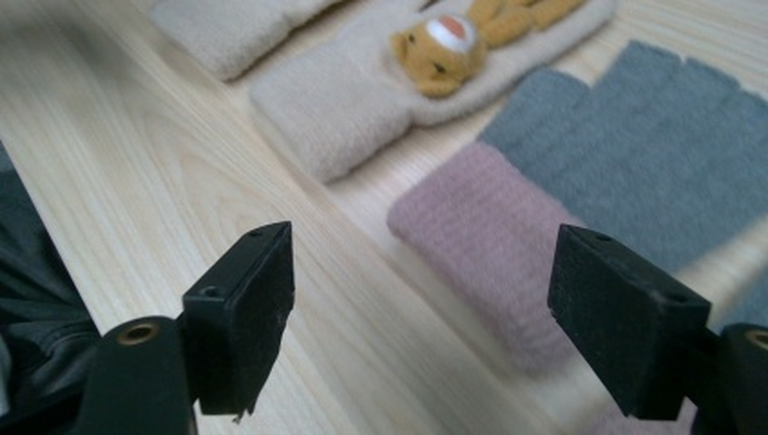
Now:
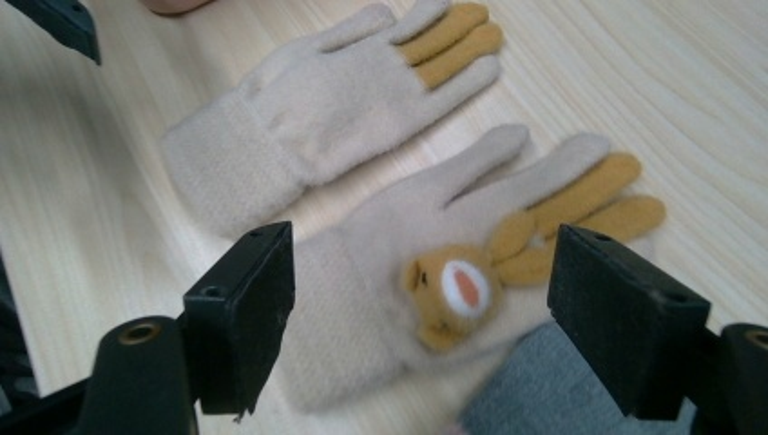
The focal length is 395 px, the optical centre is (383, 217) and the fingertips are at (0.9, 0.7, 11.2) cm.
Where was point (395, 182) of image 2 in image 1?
[370, 10]
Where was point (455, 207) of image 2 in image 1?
[429, 11]
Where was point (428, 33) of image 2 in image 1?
out of view
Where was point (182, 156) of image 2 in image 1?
[171, 13]
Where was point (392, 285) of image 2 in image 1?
[386, 67]
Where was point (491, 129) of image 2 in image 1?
out of view
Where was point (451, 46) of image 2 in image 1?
out of view
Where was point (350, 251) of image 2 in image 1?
[339, 49]
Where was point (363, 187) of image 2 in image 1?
[339, 24]
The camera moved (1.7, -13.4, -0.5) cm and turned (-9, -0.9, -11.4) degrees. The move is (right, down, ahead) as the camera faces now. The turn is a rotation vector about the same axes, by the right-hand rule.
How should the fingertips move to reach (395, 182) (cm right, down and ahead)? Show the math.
In image 1: (370, 10)
Lens distortion: small
With the camera's turn undone = (370, 10) rotated by (9, 0.9, 11.4) degrees = (427, -74)
Disparity in y = -74 − 182 = -256 px
Pixels from centre = -74 − 217 = -291 px
Depth = (focal length × move down − pixels from centre × move ahead) / disparity = (395 × (-13.4) − (-291) × (-0.5)) / (-256) = (-5293 − 145.5) / (-256) = -5438.5 / (-256) = 21.2 cm
Right of the camera = (x − centre x) × depth / focal length = (395 − 383) × 21.2 / 395 = 0.6 cm
Down from the camera = (y − centre y) × depth / focal length = (182 − 217) × 21.2 / 395 = -1.9 cm
From the fingertips = (right, down, depth) − fingertips = (0.6, -1.9, 21.2) − (0.9, 0.7, 11.2) = (-0.3, -2.6, 10.0) cm
Would closing now pinch that exact spot? no
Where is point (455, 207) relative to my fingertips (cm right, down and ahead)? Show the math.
In image 1: (429, 11)
Lens distortion: small
With the camera's turn undone = (429, 11) rotated by (9, 0.9, 11.4) degrees = (491, -60)
Disparity in y = -60 − 207 = -267 px
Pixels from centre = -60 − 217 = -277 px
Depth = (focal length × move down − pixels from centre × move ahead) / disparity = (395 × (-13.4) − (-277) × (-0.5)) / (-267) = (-5293 − 138.5) / (-267) = -5431.5 / (-267) = 20.3 cm
Right of the camera = (x − centre x) × depth / focal length = (455 − 383) × 20.3 / 395 = 3.7 cm
Down from the camera = (y − centre y) × depth / focal length = (207 − 217) × 20.3 / 395 = -0.5 cm
From the fingertips = (right, down, depth) − fingertips = (3.7, -0.5, 20.3) − (0.9, 0.7, 11.2) = (2.8, -1.2, 9.1) cm
Would closing now pinch that exact spot? no
